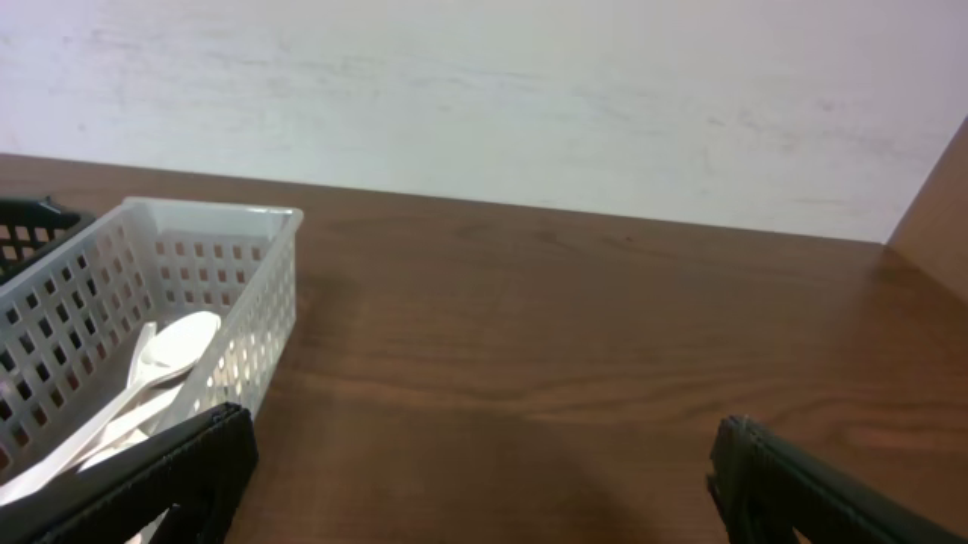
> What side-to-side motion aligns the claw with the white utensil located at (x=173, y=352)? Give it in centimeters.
left by 16.8 cm
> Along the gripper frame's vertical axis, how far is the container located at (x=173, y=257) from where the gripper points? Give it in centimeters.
down by 5.0 cm
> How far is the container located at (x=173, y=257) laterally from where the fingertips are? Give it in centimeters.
left by 19.5 cm
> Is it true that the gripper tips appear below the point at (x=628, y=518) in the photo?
no
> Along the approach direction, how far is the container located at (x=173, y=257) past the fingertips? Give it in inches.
8.3 in
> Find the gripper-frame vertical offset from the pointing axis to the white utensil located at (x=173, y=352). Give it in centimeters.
down by 8.1 cm
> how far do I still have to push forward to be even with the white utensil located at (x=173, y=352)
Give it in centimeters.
15.0 cm
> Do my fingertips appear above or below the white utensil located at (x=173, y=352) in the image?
below
